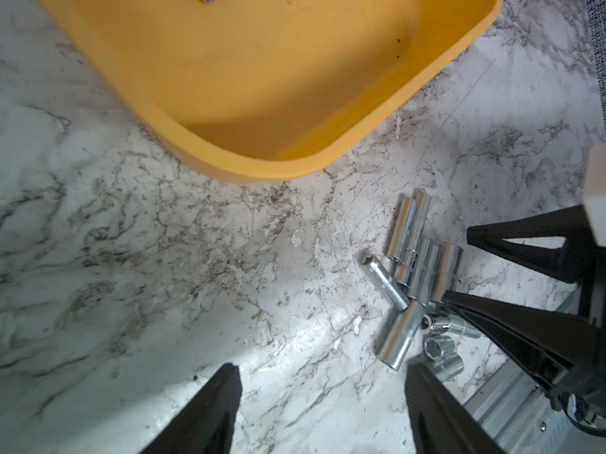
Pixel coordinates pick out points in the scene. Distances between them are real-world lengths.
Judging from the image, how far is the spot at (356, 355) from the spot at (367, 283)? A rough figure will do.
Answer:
5 centimetres
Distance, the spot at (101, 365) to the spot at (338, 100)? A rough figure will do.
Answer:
18 centimetres
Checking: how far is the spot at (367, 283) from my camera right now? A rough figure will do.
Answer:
18 centimetres
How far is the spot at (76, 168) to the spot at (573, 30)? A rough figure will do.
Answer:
60 centimetres
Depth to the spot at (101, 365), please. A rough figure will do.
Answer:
11 centimetres
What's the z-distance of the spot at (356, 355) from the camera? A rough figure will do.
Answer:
17 centimetres
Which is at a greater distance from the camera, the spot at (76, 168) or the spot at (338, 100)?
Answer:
The spot at (338, 100)
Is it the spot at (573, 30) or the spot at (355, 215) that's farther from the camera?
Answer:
The spot at (573, 30)
